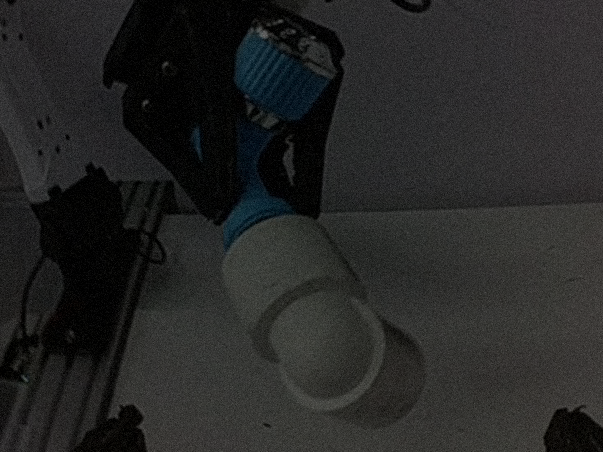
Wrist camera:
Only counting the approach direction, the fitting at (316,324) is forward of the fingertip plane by 2.0 in.
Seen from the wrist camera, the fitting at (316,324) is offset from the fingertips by 0.4 in left.
